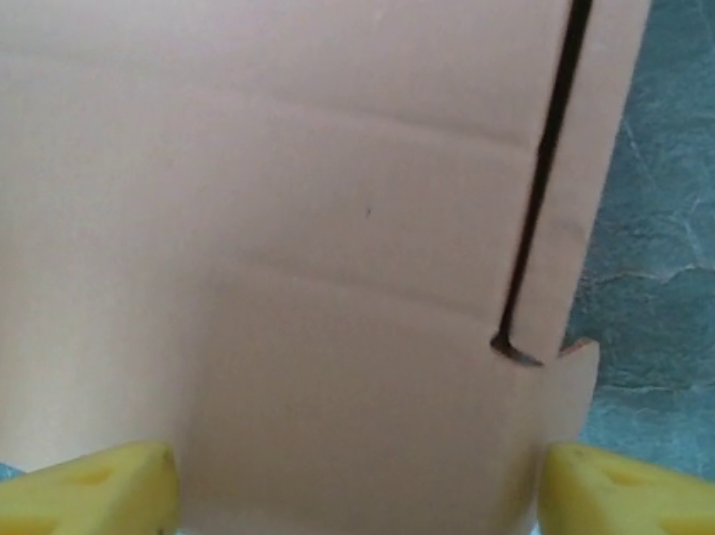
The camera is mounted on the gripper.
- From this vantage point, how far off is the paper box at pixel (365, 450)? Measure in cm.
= 8.6
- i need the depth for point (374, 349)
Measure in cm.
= 8.4
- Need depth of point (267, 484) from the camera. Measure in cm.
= 9.1
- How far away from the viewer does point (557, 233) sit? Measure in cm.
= 7.8
